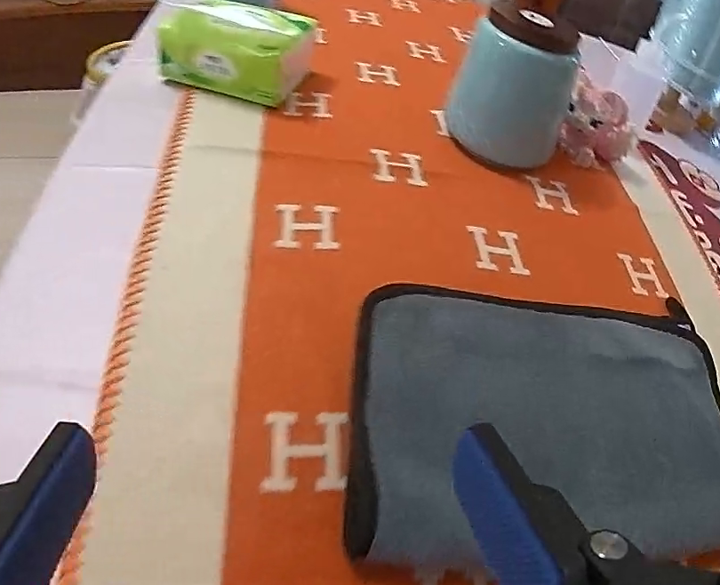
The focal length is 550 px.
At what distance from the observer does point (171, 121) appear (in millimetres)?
459

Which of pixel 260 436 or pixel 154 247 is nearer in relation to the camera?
pixel 260 436

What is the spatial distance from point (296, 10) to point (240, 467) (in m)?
0.626

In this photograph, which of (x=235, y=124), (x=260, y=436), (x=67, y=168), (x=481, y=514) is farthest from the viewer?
(x=235, y=124)

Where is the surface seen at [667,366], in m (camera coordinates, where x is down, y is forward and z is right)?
(0.054, 0.362, 0.233)

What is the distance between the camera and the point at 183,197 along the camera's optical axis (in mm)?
397

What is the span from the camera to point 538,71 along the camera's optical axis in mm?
424

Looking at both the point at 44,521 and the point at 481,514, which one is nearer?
the point at 44,521

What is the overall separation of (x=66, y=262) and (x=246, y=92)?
0.809ft

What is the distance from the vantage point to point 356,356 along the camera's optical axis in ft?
1.040

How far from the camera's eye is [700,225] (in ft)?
1.745

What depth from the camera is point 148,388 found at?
291 mm

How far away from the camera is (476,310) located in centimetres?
36.5

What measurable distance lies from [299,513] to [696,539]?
0.247 m

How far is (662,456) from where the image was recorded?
308 mm

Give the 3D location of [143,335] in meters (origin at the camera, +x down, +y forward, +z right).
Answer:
(0.027, 0.313, -0.130)

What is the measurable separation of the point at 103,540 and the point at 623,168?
0.600m

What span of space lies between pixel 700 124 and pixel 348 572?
2.677 feet

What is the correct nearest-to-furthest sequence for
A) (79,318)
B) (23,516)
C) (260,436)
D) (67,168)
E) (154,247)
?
(23,516) → (260,436) → (79,318) → (154,247) → (67,168)

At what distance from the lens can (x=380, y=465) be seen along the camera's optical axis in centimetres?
26.0

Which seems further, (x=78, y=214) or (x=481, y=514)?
(x=78, y=214)

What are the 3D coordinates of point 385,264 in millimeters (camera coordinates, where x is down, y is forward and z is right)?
(-20, 390, 18)

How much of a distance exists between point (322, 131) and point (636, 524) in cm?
40.4
